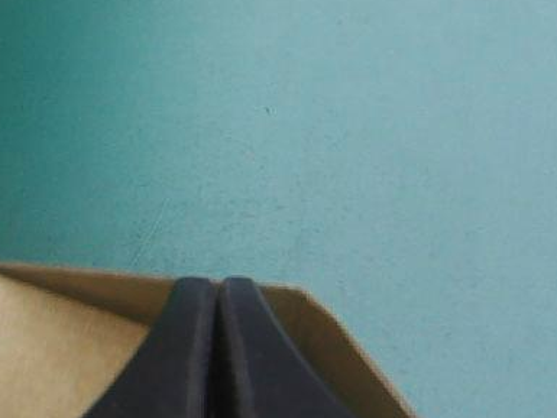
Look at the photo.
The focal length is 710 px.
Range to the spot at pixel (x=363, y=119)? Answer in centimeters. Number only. 46.8
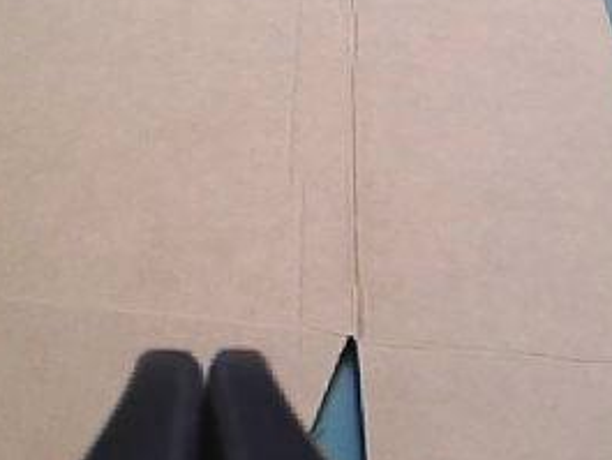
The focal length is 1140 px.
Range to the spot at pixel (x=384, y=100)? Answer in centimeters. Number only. 41.4
